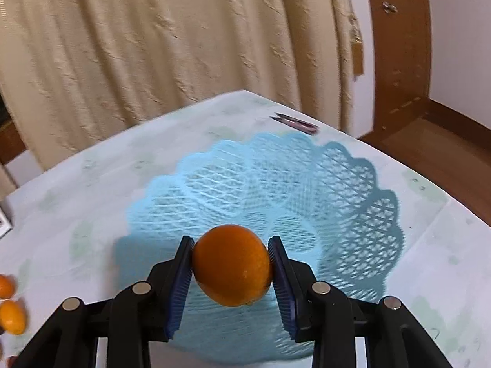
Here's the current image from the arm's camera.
Question: gripper aperture needed for the large orange persimmon-like fruit located at column 230, row 259? Roughly is fine.
Answer: About 35 mm, judging by the image.

Question: the depth at the light blue perforated plastic basket? Roughly is fine.
Answer: Close to 238 mm.

Question: what depth is the large orange persimmon-like fruit located at column 230, row 259 at
Roughly is fine.
Answer: I'd say 99 mm.

Question: Estimate the real-world distance between the light blue perforated plastic basket located at column 291, row 188 and the large orange persimmon-like fruit located at column 230, row 259. Roughly is fine.
Answer: roughly 154 mm

